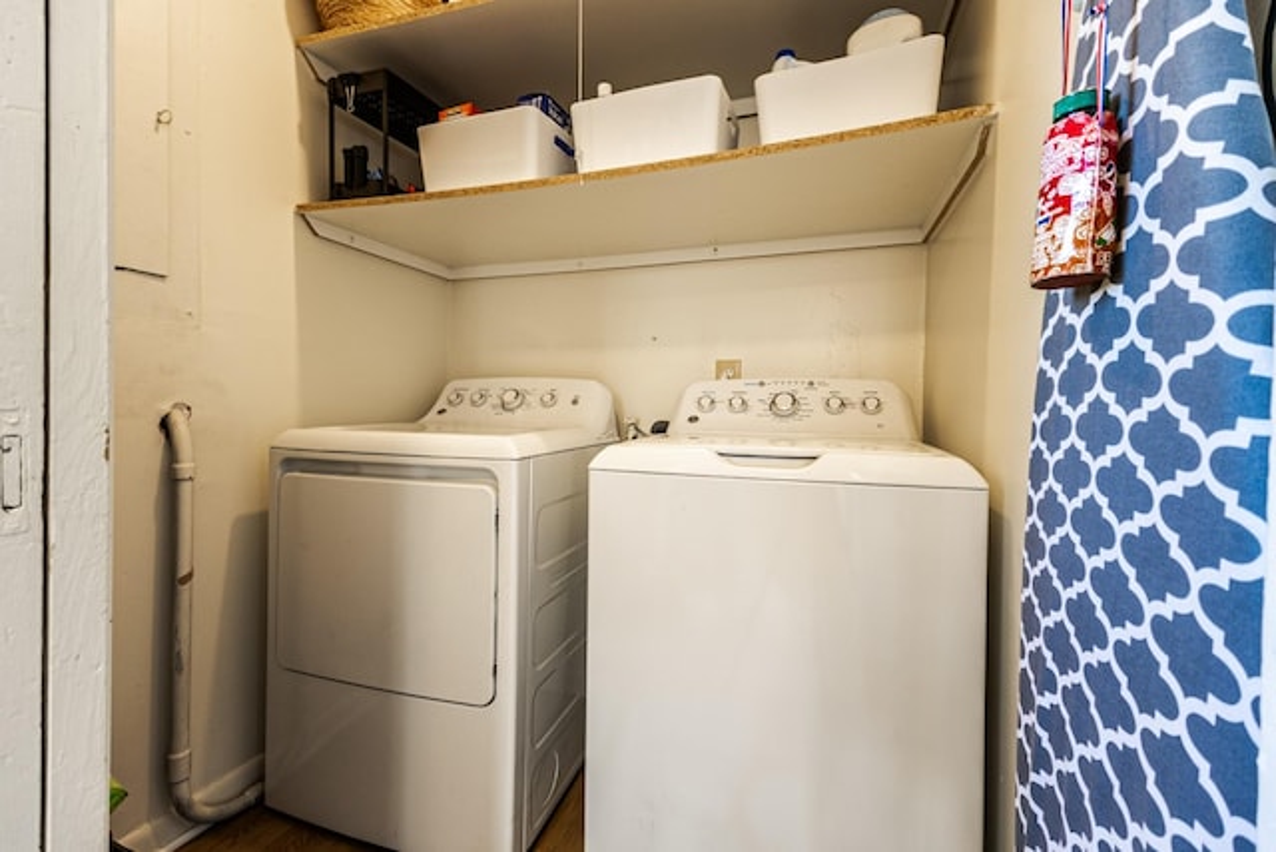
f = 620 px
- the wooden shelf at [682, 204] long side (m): 1.535
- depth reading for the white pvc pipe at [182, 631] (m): 1.226
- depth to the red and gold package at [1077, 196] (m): 0.604
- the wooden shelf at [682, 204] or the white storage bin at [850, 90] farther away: wooden shelf
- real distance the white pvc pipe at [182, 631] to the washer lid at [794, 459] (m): 1.241
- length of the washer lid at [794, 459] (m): 0.674
